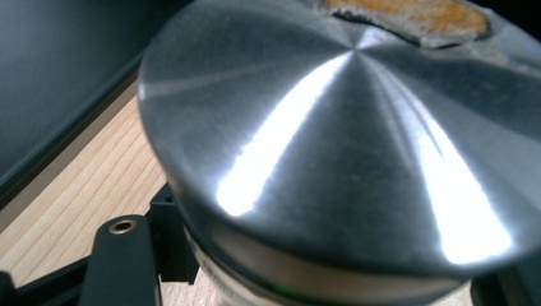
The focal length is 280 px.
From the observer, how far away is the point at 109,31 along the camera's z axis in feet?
0.732

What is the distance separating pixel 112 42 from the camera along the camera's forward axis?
0.213 meters
